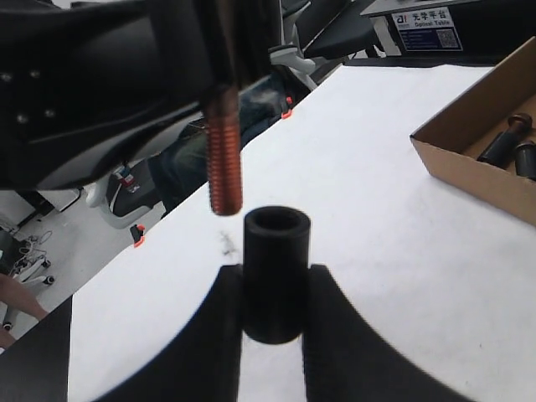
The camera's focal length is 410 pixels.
Looking at the picture, what's the actual width of the sleeve? Roughly is fine. Don't use digits.
Seventeen millimetres.
Need to know how long the sleeve is before moving on. Roughly is fine. Don't use digits.
Thirty-six millimetres.
Estimate depth: the sleeve. Roughly is fine. Don't use digits.
One hundred millimetres.
